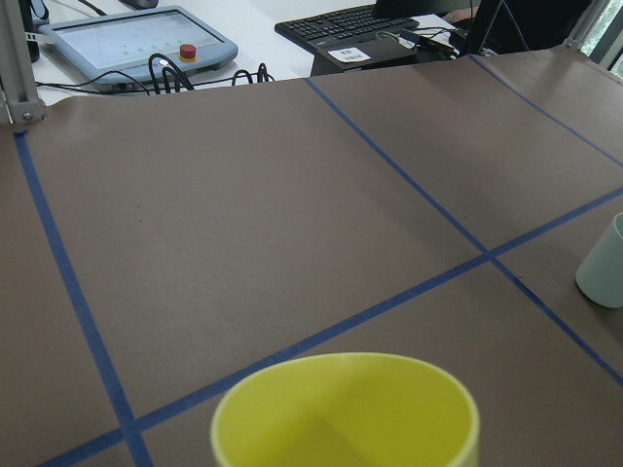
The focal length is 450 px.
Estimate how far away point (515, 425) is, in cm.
36.7
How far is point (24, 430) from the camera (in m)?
0.289
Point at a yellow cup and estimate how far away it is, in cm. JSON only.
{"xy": [332, 409], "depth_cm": 16.0}
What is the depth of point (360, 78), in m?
0.742
